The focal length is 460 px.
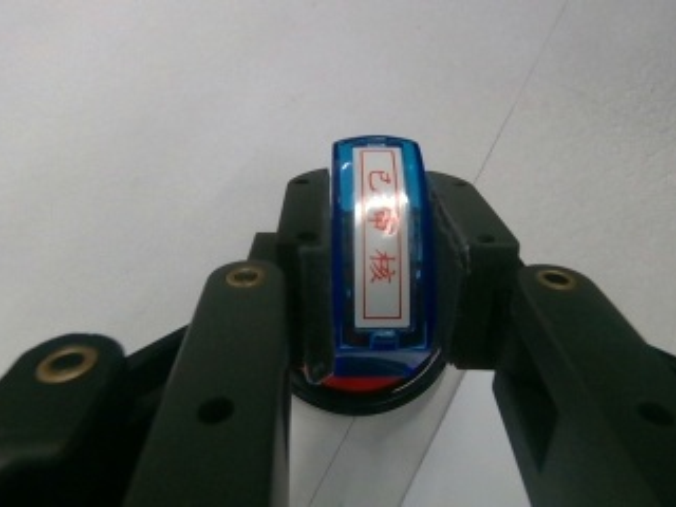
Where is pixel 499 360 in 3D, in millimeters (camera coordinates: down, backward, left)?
(20, -85, -30)

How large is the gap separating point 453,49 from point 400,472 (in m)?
0.191

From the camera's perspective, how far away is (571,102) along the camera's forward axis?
0.216 m

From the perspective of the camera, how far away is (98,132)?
0.615 ft

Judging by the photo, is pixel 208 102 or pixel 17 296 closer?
pixel 17 296

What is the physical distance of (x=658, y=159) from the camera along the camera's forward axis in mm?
206

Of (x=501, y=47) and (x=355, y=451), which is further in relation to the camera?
(x=501, y=47)

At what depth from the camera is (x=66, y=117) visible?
189mm

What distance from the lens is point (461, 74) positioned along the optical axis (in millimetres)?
217

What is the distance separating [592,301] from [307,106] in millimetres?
158

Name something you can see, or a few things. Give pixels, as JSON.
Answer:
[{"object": "blue stamp", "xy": [377, 248]}]

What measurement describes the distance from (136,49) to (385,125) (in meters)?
0.118

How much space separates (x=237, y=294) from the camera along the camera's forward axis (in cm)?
7.4

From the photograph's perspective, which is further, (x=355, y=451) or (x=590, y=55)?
(x=590, y=55)

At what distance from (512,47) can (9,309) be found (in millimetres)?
245

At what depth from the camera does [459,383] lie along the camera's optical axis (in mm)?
156

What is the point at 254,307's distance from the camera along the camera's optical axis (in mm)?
71

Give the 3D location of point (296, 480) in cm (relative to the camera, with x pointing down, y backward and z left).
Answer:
(6.9, -14.0, 1.3)
